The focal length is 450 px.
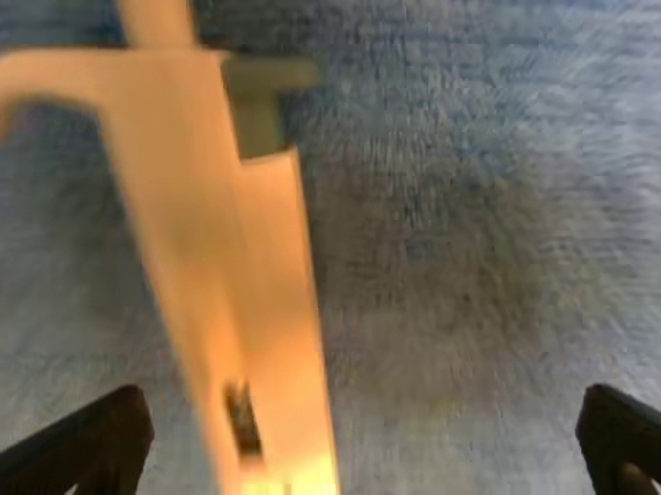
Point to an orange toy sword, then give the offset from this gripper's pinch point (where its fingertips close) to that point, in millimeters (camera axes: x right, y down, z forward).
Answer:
(218, 248), offset (-29, -36, 0)

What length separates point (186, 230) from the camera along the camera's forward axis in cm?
9.4

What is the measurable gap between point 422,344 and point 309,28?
0.265 feet

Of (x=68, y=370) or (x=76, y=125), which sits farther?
(x=68, y=370)

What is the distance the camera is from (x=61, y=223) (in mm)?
110

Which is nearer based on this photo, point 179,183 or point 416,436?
point 179,183

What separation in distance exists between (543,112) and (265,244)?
0.218ft

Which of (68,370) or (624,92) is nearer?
(624,92)

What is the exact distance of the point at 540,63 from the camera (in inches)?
3.54

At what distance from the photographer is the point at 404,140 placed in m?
0.098

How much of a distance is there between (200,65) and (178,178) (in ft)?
0.072

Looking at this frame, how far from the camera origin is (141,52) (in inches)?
3.31

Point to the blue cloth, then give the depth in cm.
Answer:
(541, 206), 10.2 cm

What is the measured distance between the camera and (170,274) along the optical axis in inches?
3.94

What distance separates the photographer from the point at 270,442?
11.7cm

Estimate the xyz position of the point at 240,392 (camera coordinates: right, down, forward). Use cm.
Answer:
(-2.2, 3.6, 11.0)

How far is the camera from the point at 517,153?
0.319ft

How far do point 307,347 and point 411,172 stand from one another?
4.9 cm

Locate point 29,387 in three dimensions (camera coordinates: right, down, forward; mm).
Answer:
(-86, 40, 131)
